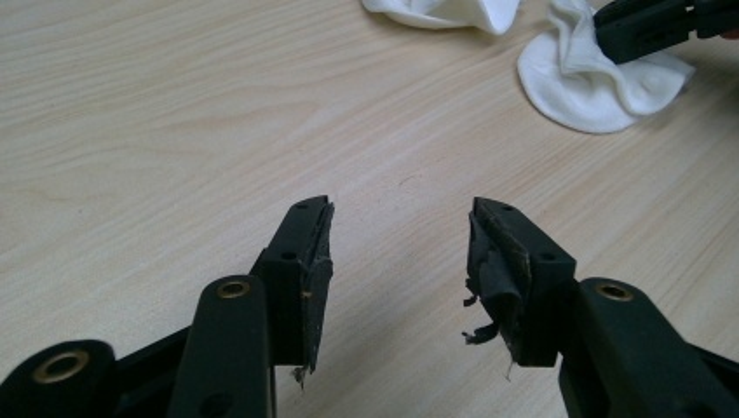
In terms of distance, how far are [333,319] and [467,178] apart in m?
0.088

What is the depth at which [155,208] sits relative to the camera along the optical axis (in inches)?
5.68

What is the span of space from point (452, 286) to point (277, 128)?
10.4 centimetres

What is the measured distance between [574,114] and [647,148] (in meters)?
0.042

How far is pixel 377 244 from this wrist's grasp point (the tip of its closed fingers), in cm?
3.6

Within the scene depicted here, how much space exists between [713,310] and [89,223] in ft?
0.800

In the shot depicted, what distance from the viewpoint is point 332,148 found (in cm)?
17.1

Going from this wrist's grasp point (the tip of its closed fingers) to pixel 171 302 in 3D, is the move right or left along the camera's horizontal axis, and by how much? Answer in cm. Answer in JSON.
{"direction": "left", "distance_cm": 7.6}

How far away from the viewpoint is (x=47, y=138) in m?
0.155

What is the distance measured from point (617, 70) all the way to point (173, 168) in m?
0.232

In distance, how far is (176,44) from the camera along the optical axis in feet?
0.642

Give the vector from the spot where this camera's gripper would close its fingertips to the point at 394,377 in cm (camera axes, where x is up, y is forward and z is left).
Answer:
(-4.7, 1.0, 0.1)

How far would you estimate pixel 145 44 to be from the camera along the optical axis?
7.58 inches

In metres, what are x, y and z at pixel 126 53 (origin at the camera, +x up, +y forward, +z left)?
(0.078, 0.188, 0.122)

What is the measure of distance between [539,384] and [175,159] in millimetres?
163

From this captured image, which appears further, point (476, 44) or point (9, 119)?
point (476, 44)

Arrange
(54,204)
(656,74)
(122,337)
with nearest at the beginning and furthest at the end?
(122,337), (54,204), (656,74)

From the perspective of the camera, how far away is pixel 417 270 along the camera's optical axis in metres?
0.144

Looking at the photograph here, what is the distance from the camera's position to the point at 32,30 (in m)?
0.188

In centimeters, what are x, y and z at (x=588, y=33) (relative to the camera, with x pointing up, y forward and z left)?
(10.2, 21.8, -12.7)

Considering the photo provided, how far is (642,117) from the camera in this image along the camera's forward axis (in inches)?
8.25

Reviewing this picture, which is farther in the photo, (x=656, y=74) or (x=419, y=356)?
(x=656, y=74)

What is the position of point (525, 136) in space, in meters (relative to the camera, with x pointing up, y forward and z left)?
(0.037, 0.191, -0.079)

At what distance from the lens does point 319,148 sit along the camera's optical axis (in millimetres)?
170

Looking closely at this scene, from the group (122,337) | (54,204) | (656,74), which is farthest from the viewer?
(656,74)

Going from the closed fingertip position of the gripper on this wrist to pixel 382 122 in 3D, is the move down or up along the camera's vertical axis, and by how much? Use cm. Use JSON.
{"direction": "up", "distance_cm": 4.9}

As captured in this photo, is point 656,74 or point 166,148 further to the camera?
point 656,74
